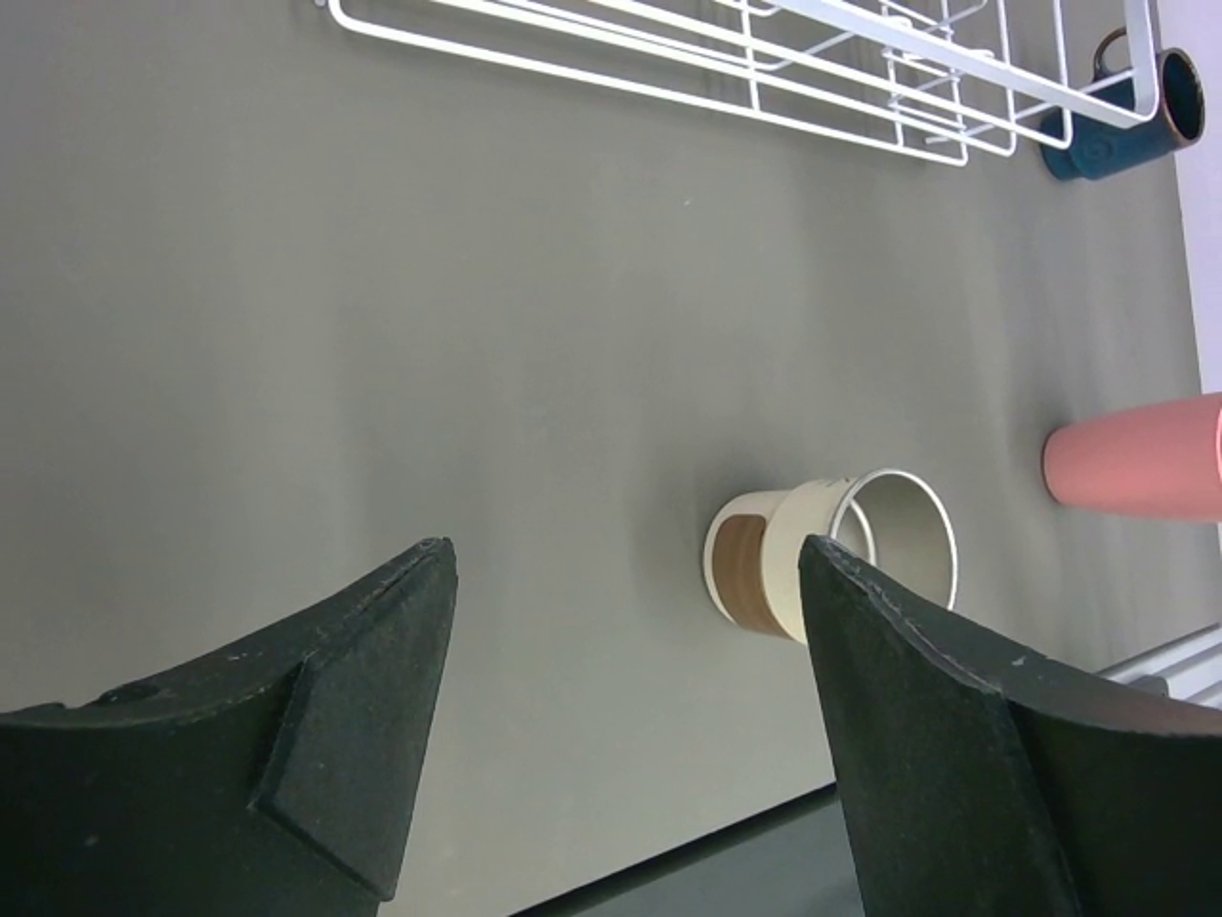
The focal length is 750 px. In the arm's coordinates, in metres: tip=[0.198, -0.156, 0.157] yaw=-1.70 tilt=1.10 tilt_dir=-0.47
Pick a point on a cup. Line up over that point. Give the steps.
Cup: at (884, 514)
Where the gripper would land: (410, 556)
Offset right in the image: about 0.188 m
Offset up in the image: about 0.018 m
Image right, in the arm's axes = (cos(yaw), sin(yaw)) = (cos(-1.70), sin(-1.70)) = (-0.129, -0.992)
Image up, in the arm's axes = (-sin(yaw), cos(yaw)) = (0.992, -0.129)
Move = offset right * image right + offset up * image up = 0.188 * (-0.129, -0.992) + 0.018 * (0.992, -0.129) = (-0.006, -0.189) m
Target = tip + move = (0.198, -0.156) + (-0.006, -0.189) = (0.192, -0.345) m
Length of the move = sqrt((-0.006)^2 + (-0.189)^2) = 0.189 m
Lined up before moving (within 0.02 m)? 0.189 >= 0.02, so no
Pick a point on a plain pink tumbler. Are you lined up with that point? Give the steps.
Plain pink tumbler: at (1142, 459)
Where the gripper would land: (410, 556)
Offset right in the image: about 0.417 m
Offset up in the image: about 0.057 m
Image right, in the arm's axes = (cos(yaw), sin(yaw)) = (cos(-1.70), sin(-1.70)) = (-0.129, -0.992)
Image up, in the arm's axes = (-sin(yaw), cos(yaw)) = (0.992, -0.129)
Move = offset right * image right + offset up * image up = 0.417 * (-0.129, -0.992) + 0.057 * (0.992, -0.129) = (0.003, -0.421) m
Target = tip + move = (0.198, -0.156) + (0.003, -0.421) = (0.201, -0.577) m
Length of the move = sqrt(0.003^2 + (-0.421)^2) = 0.421 m
Lined up (within 0.02 m)? 0.421 >= 0.02, so no
